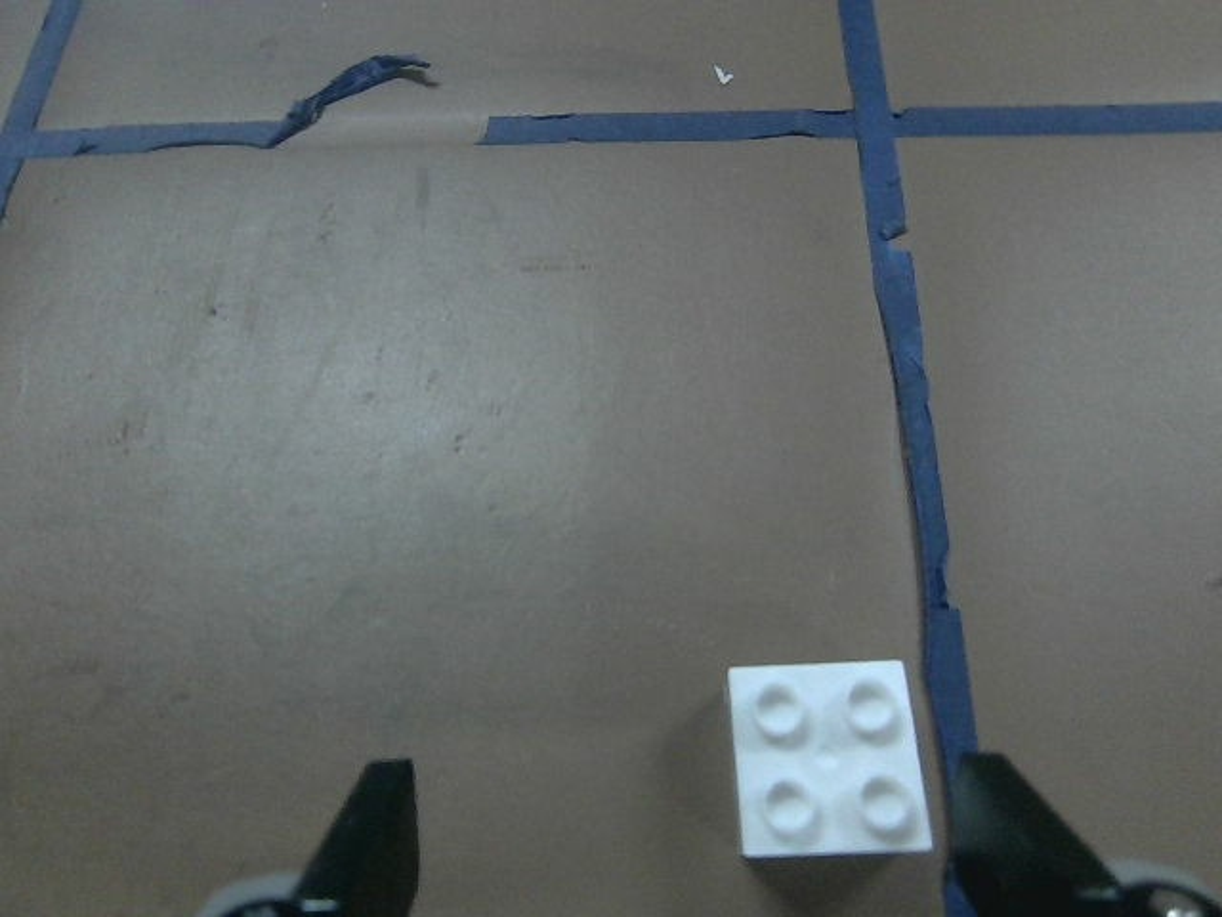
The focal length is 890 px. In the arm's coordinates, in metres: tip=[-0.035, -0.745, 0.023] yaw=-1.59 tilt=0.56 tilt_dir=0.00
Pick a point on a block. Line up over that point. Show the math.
Block: at (825, 734)
Where the gripper would land: (676, 788)
Offset right in the image ≈ 0.026 m
Offset up in the image ≈ 0.006 m
Image right, in the arm's axes = (cos(yaw), sin(yaw)) = (cos(-1.59), sin(-1.59)) = (-0.019, -1.000)
Image up, in the arm's axes = (-sin(yaw), cos(yaw)) = (1.000, -0.019)
Move = offset right * image right + offset up * image up = 0.026 * (-0.019, -1.000) + 0.006 * (1.000, -0.019) = (0.006, -0.026) m
Target = tip + move = (-0.035, -0.745) + (0.006, -0.026) = (-0.029, -0.771) m
Distance to move = sqrt(0.006^2 + (-0.026)^2) = 0.027 m
Lined up already (within 0.02 m)? 0.027 >= 0.02, so no
